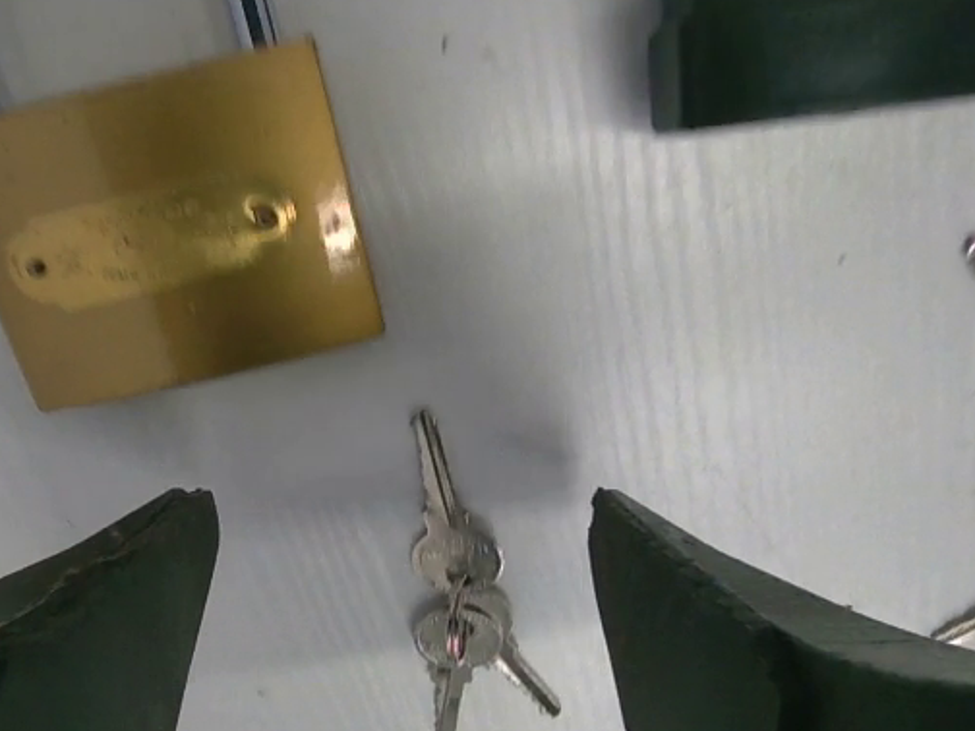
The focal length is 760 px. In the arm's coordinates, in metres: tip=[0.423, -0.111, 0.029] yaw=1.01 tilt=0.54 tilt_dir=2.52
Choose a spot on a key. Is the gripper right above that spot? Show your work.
Key: pixel (455, 550)
Spot straight below the gripper: (396, 480)
Error right in the image ≈ 0.013 m
Error up in the image ≈ -0.017 m
Image right, in the arm's axes = (cos(yaw), sin(yaw)) = (cos(1.01), sin(1.01)) = (0.532, 0.847)
Image up, in the arm's axes = (-sin(yaw), cos(yaw)) = (-0.847, 0.532)
Move = error right * image right + error up * image up = 0.013 * (0.532, 0.847) + (-0.017) * (-0.847, 0.532) = (0.021, 0.002) m
Target = tip + move = (0.423, -0.111) + (0.021, 0.002) = (0.444, -0.109) m
Length of the move = sqrt(0.021^2 + 0.002^2) = 0.021 m
Lined up (within 0.02 m)? 0.021 >= 0.02, so no
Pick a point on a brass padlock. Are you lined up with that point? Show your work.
Brass padlock: pixel (157, 221)
Spot straight below the gripper: (396, 480)
Error right in the image ≈ -0.038 m
Error up in the image ≈ 0.055 m
Image right, in the arm's axes = (cos(yaw), sin(yaw)) = (cos(1.01), sin(1.01)) = (0.532, 0.847)
Image up, in the arm's axes = (-sin(yaw), cos(yaw)) = (-0.847, 0.532)
Move = error right * image right + error up * image up = -0.038 * (0.532, 0.847) + 0.055 * (-0.847, 0.532) = (-0.067, -0.003) m
Target = tip + move = (0.423, -0.111) + (-0.067, -0.003) = (0.356, -0.114) m
Length of the move = sqrt((-0.067)^2 + (-0.003)^2) = 0.067 m
Lined up (within 0.02 m)? 0.067 >= 0.02, so no
